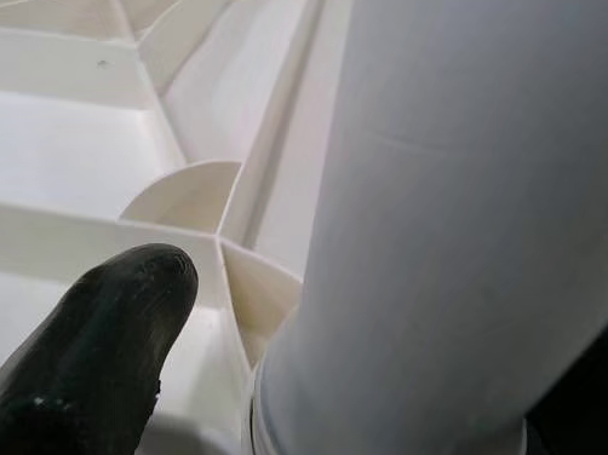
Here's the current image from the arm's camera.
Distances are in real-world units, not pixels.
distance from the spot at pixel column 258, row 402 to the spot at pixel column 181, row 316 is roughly 1.9cm
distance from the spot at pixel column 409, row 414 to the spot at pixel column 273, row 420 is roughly 2.5cm
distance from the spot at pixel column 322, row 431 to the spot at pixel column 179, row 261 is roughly 3.9cm
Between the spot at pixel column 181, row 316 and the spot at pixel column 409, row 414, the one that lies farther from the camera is the spot at pixel column 181, row 316.
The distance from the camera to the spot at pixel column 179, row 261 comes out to 8.8cm.
